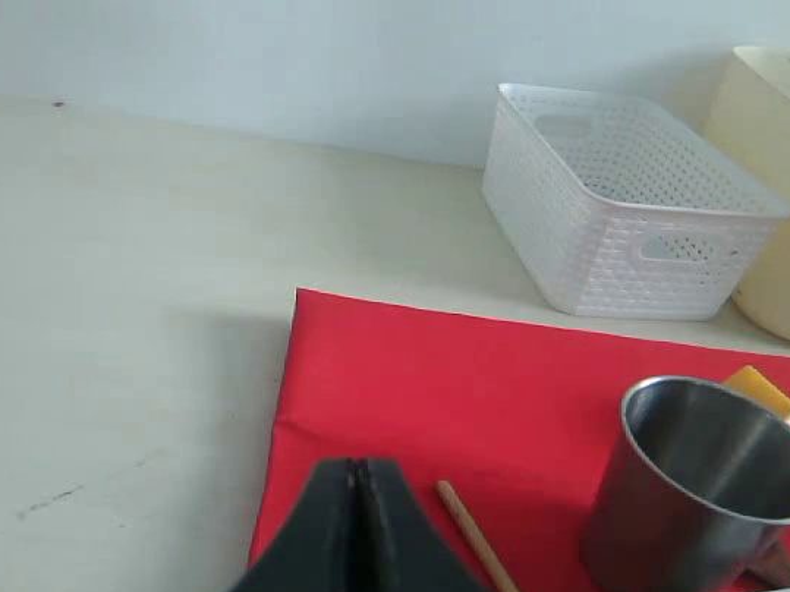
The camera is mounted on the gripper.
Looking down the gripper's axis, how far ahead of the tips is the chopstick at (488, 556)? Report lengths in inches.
About 6.2 inches
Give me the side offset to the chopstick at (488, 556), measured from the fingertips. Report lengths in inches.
Right 2.2 inches
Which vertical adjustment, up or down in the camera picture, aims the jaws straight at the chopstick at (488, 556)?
Down
